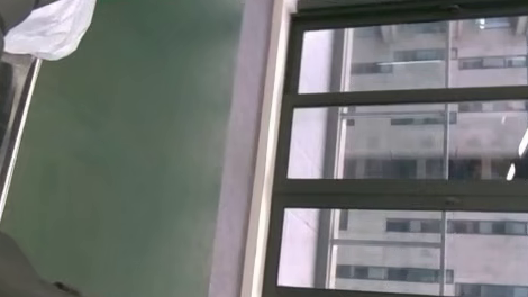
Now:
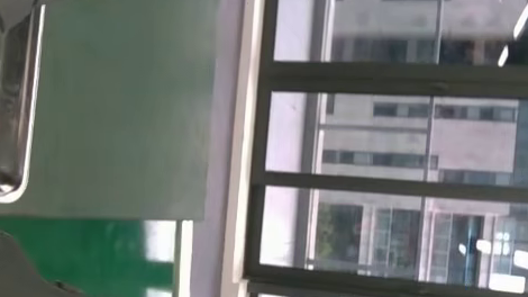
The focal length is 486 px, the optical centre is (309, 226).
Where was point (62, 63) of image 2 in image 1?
[60, 173]
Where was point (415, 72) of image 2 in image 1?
[423, 187]
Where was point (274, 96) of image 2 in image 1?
[287, 212]
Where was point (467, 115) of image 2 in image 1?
[480, 229]
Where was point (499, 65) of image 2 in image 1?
[506, 180]
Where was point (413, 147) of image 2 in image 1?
[428, 262]
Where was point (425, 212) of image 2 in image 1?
out of view
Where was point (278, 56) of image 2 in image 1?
[291, 175]
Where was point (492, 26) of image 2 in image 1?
[497, 145]
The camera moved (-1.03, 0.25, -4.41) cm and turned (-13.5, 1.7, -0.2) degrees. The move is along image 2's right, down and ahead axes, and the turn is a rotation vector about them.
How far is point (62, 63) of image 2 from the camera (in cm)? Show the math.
Same point in image 1: (60, 173)
Lens distortion: small
Without the rotation = (60, 173) rotated by (13.5, -1.7, 0.2) degrees = (27, 49)
Shift in x = 27 - 62 = -35 px
Pixels from centre = 27 - 309 = -282 px
Depth = (focal length · move right - pixels from centre · move ahead) / shift = (486 · (-1.03) - (-282) · (-4.41)) / (-35) = (-500.58 - 1243.62) / (-35) = -1744.2 / (-35) = 49.8 cm
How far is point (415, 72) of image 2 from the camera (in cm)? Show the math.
Same point in image 1: (423, 187)
Lens distortion: small
Without the rotation = (423, 187) rotated by (13.5, -1.7, 0.2) degrees = (413, 68)
Shift in y = 68 - 72 = -4 px, too small to triangulate
Depth ≈ 264.9 cm
